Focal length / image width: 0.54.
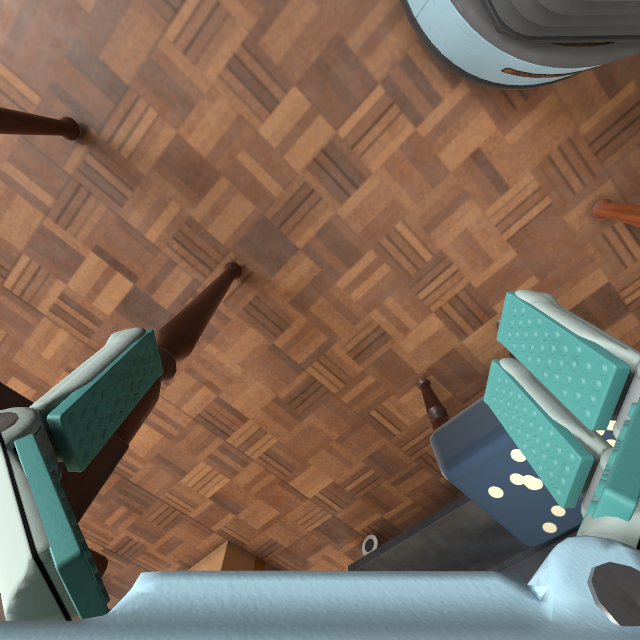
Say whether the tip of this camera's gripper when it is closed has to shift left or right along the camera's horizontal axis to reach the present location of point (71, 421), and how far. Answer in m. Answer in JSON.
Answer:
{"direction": "left", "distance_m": 0.062}

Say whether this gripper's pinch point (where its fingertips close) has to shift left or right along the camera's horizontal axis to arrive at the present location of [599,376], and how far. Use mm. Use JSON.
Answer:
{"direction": "right", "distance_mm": 61}

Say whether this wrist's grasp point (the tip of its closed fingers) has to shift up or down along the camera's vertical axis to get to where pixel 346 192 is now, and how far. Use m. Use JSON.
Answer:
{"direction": "up", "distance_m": 0.295}

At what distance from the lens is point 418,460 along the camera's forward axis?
1.122 meters

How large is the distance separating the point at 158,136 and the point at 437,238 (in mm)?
652

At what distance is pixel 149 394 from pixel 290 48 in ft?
2.261

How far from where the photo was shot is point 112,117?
0.745 m

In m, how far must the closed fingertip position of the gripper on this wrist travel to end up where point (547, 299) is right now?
0.073

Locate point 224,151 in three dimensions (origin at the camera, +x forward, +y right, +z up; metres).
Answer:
(0.769, -0.204, 0.361)

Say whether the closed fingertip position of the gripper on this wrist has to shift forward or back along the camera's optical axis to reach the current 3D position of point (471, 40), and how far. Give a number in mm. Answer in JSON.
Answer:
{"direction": "forward", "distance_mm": 398}

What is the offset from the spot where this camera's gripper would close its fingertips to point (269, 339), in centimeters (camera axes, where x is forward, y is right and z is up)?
(82.3, -13.6, -4.1)

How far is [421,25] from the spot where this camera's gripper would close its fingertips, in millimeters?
711

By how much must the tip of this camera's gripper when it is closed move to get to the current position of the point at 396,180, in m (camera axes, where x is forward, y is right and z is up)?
(0.660, 0.166, 0.317)

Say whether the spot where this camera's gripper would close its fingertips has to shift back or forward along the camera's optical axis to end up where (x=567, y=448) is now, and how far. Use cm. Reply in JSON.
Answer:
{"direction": "back", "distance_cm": 3.8}

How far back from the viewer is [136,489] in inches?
46.64

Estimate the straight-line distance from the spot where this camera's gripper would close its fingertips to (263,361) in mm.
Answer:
871

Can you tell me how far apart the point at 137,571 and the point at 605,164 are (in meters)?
1.927

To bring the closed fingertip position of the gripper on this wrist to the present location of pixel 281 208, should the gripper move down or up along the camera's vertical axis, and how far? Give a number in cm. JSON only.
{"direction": "up", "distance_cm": 26.4}

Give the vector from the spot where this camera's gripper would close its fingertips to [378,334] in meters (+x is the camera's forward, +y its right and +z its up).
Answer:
(0.814, 0.152, -0.027)

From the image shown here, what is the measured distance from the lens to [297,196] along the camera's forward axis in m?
0.805
